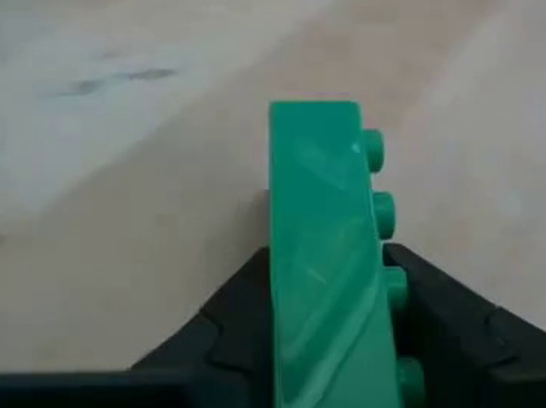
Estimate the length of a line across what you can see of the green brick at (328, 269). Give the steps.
Real size ≈ 2.0 cm
Edges: (269, 271), (387, 268)
Size in the image = √((387 - 269)² + (271 - 268)²) = 118 px
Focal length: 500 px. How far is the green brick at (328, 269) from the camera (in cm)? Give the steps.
Depth = focal length × real size / size in the image = 500 × 2.0 / 118 = 8.5 cm
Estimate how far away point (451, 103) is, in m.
0.167
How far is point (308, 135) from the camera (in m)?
0.102
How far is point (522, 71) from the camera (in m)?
0.187
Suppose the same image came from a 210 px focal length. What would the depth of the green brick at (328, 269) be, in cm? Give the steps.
Depth = focal length × real size / size in the image = 210 × 2.0 / 118 = 3.6 cm
